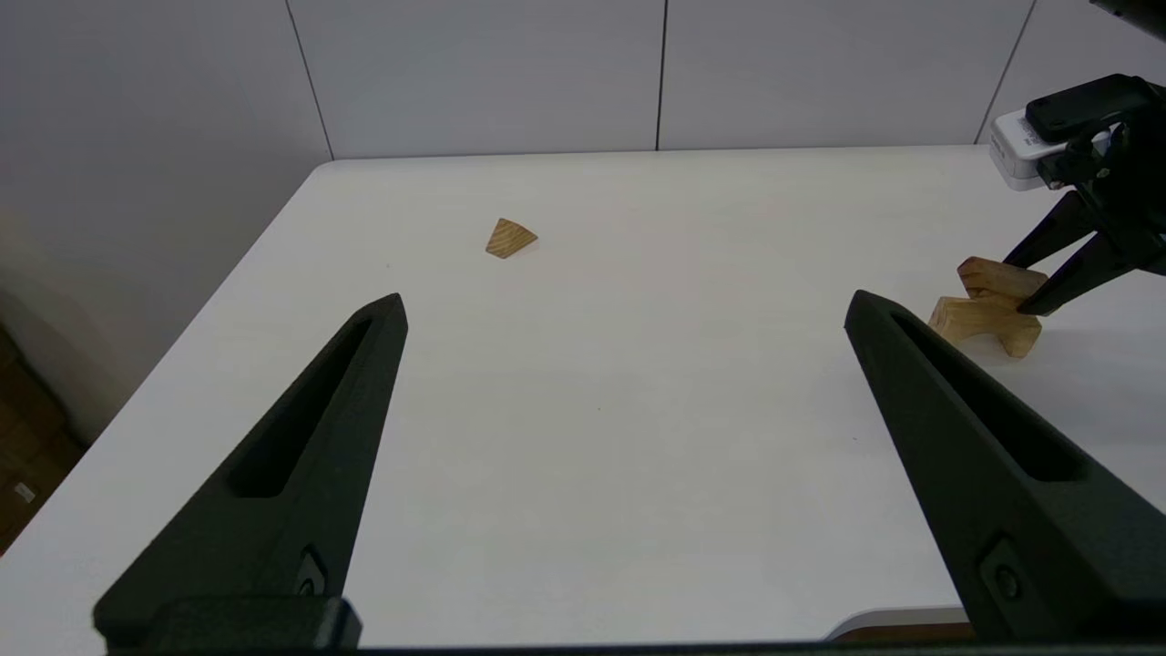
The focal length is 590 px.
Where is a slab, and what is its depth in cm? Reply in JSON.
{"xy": [996, 276], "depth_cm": 38.2}
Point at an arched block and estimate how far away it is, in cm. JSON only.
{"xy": [977, 321], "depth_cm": 40.4}
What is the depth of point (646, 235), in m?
0.560
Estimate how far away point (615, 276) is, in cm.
50.5
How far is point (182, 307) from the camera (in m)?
0.865
